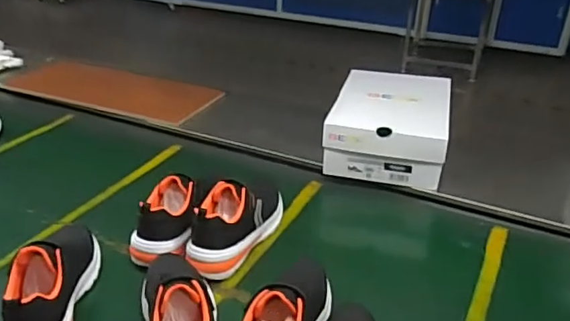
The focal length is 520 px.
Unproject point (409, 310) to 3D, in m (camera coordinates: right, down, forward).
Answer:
(0.213, 0.257, 0.885)

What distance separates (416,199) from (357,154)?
15.2cm

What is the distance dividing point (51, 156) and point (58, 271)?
63.7cm

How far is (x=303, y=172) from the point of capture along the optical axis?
1.077 m

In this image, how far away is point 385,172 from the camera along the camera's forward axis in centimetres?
100.9

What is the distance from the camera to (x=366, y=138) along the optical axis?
99.0 cm

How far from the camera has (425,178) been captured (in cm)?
98.4

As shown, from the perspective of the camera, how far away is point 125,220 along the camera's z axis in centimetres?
93.0

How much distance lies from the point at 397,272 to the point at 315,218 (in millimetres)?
216

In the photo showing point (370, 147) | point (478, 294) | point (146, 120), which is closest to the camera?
point (478, 294)

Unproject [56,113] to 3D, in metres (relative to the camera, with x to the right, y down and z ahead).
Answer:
(-0.583, -0.119, 1.313)

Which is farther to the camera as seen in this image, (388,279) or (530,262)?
(388,279)

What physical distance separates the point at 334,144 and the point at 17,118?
812mm

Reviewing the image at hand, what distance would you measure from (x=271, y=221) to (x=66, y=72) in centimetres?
87.8

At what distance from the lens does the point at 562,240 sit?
911 millimetres

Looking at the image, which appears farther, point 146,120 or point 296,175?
point 146,120

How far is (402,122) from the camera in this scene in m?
0.992

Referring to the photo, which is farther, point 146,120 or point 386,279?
point 146,120

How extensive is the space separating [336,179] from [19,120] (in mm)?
804

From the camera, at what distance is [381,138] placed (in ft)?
3.210

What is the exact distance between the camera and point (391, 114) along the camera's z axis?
40.39 inches

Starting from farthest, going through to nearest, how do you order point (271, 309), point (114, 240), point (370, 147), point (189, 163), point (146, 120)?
point (146, 120) > point (189, 163) > point (370, 147) > point (114, 240) > point (271, 309)

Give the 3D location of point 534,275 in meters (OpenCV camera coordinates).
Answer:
(0.439, 0.203, 0.920)
